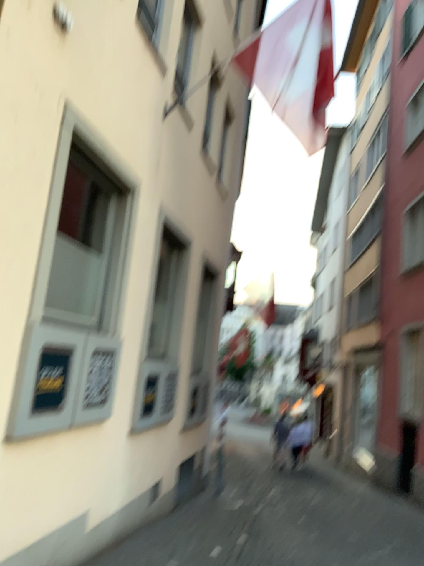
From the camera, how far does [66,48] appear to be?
3.16m

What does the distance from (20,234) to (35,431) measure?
127cm

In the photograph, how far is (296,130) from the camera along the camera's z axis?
189 inches

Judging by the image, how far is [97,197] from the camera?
430cm

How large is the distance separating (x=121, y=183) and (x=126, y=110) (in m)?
0.63

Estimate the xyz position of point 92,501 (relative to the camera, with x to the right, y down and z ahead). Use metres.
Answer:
(-1.02, 1.93, 4.06)

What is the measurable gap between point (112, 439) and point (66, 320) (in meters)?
1.55

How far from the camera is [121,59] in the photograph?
4.02 meters

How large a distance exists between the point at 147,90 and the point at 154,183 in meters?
0.90

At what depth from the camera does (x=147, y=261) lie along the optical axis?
4.78 m

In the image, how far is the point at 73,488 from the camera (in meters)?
3.68

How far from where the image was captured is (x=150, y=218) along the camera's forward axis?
4770mm

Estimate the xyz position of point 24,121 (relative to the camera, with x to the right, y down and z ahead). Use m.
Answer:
(-1.10, -0.91, 2.77)

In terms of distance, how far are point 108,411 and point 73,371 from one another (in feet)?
3.04

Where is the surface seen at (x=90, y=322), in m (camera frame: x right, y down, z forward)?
(-0.96, 0.37, 3.77)

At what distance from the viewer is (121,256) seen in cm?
435

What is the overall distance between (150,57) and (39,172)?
237 cm

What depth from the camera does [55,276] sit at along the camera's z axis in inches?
135
